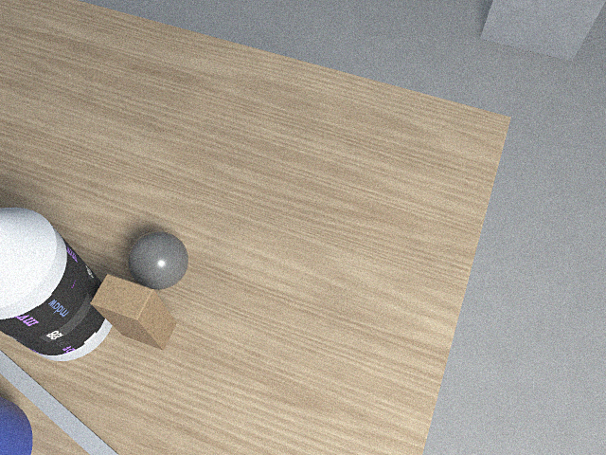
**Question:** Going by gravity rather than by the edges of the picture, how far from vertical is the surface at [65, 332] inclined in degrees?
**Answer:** 0 deg

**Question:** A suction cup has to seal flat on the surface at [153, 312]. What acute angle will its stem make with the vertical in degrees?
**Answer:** 90 deg

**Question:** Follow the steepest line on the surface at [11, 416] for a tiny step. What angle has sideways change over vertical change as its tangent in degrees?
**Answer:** 1 deg

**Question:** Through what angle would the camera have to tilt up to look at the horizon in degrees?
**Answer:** 61 deg

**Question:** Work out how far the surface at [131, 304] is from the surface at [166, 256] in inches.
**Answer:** 2in

